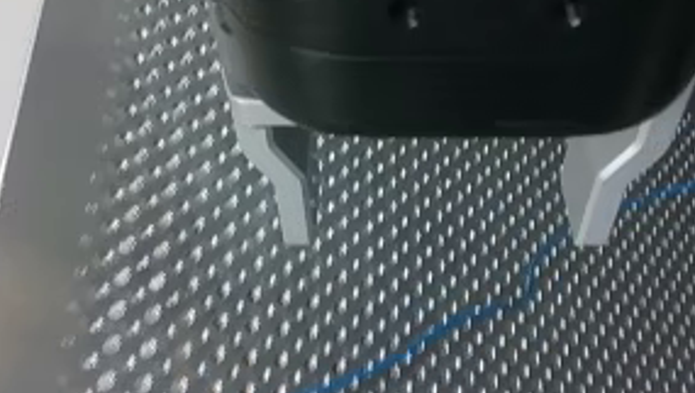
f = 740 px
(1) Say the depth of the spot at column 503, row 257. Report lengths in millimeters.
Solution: 574 mm.
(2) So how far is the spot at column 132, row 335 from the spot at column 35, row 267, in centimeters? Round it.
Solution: 7 cm.
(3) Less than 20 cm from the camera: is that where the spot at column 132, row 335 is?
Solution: No.
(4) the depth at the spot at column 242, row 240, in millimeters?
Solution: 488 mm.
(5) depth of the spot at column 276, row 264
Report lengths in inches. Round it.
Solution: 19 in.
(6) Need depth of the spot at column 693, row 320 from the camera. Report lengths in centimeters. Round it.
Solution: 64 cm.
